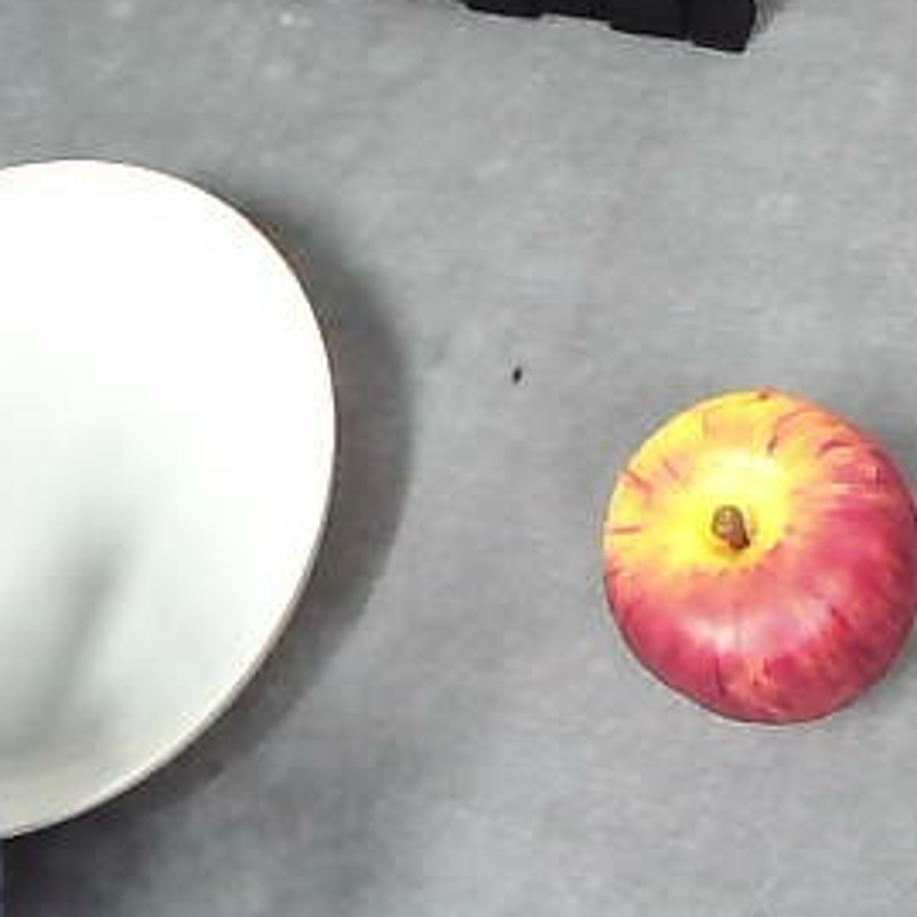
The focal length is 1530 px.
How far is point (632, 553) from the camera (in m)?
0.334
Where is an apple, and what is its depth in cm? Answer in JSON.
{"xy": [761, 516], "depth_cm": 32.9}
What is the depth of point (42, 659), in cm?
42.4
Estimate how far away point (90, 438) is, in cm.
44.8
